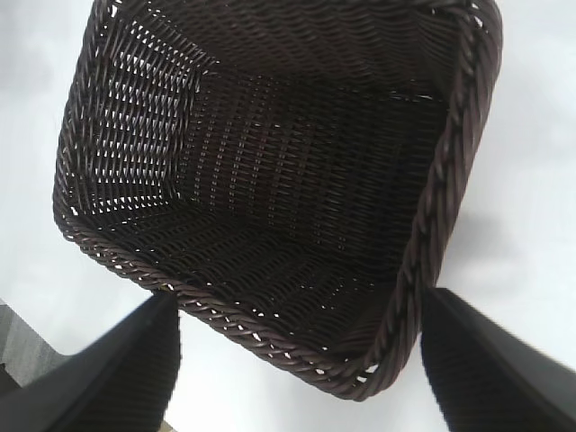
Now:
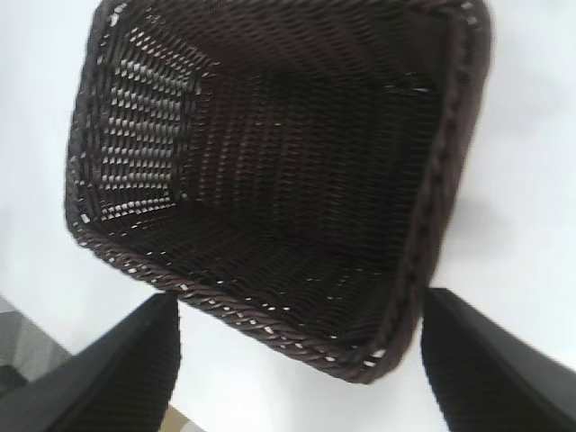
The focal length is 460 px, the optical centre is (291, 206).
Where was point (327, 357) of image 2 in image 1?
[317, 370]
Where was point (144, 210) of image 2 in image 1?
[136, 206]
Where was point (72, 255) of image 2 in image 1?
[59, 248]
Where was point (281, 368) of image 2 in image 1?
[268, 377]
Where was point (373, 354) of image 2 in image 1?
[366, 368]
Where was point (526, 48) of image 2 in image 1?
[535, 58]
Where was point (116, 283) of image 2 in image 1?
[101, 279]
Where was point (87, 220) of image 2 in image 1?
[75, 213]
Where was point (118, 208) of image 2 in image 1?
[108, 203]
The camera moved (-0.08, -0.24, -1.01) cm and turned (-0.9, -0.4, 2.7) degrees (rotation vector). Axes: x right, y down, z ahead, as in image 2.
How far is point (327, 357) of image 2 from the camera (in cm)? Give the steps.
Match in image 1: (317, 370)
Lens distortion: small
Corrected for the turn = (317, 370) rotated by (0.9, 0.4, -2.7) degrees = (328, 361)
Disparity in y = 361 - 357 = 4 px, too small to triangulate
Estimated depth ≈ 21.9 cm
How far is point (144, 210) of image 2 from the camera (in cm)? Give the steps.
Match in image 1: (136, 206)
Lens distortion: small
Corrected for the turn = (136, 206) rotated by (0.9, 0.4, -2.7) degrees = (140, 206)
Disparity in x = 140 - 144 = -4 px, too small to triangulate
Estimated depth ≈ 39.0 cm
